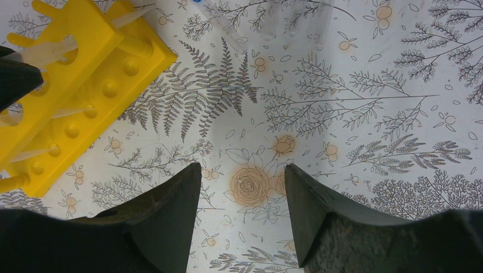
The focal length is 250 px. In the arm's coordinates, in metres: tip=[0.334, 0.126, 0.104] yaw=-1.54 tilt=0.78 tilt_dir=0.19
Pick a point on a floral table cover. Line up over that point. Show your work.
Floral table cover: at (359, 110)
Spot straight below the gripper: (258, 147)
Offset right in the picture ≈ 0.094 m
Offset up in the picture ≈ 0.036 m
Picture right, in the arm's axes = (cos(yaw), sin(yaw)) = (cos(-1.54), sin(-1.54)) = (0.031, -1.000)
Picture up, in the arm's axes = (-sin(yaw), cos(yaw)) = (1.000, 0.031)
Move = offset right × picture right + offset up × picture up = 0.094 × (0.031, -1.000) + 0.036 × (1.000, 0.031) = (0.039, -0.093) m
Target = tip + move = (0.334, 0.126) + (0.039, -0.093) = (0.373, 0.033) m
Length of the move = √(0.039² + (-0.093)²) = 0.101 m
Lined up before the move (within 0.02 m)? 0.101 ≥ 0.02, so no
